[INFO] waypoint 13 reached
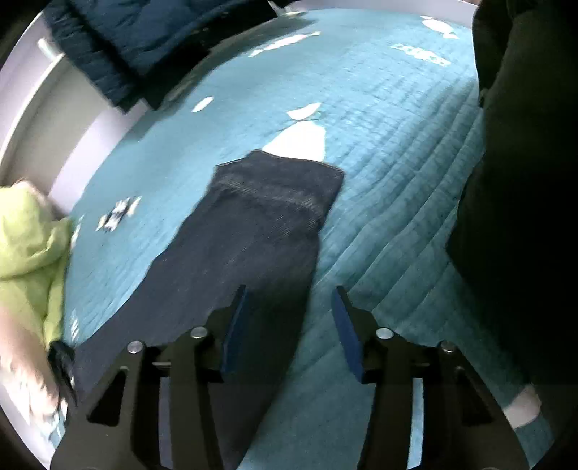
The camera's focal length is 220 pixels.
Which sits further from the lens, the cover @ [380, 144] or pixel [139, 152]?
pixel [139, 152]
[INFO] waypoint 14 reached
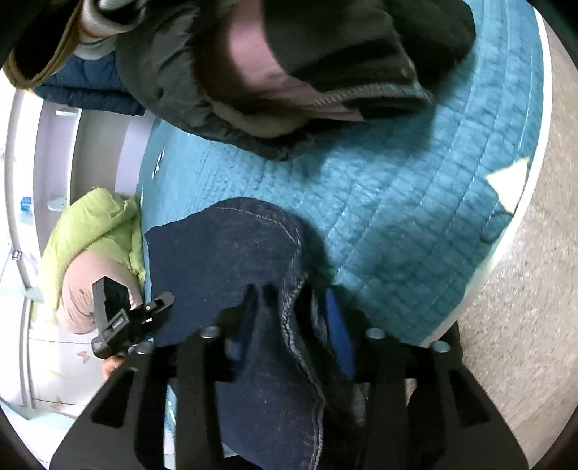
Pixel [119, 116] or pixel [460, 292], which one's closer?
pixel [460, 292]
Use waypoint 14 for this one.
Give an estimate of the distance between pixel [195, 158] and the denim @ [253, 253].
25.4cm
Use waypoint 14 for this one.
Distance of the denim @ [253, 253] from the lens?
16.8cm
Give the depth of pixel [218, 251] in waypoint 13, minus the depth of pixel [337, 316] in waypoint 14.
9.1cm
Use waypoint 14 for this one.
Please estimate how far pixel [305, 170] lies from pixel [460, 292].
13.3cm
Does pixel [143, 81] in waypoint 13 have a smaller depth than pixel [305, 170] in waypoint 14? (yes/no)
no
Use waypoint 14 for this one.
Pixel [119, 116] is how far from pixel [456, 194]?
122.8cm
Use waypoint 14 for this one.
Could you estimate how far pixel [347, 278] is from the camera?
13.7cm
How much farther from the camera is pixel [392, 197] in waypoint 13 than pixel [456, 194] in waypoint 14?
5.2cm
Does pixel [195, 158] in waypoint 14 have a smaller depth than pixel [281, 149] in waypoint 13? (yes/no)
no
